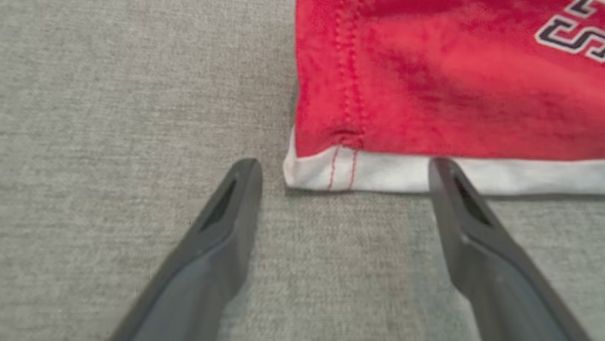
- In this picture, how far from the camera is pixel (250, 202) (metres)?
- 0.095m
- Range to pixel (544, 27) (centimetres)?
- 11.2cm
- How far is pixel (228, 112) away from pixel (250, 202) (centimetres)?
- 4.2cm
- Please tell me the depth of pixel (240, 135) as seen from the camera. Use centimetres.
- 12.4cm
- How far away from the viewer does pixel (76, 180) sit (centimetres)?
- 11.1cm
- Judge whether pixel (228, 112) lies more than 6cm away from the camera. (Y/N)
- Y
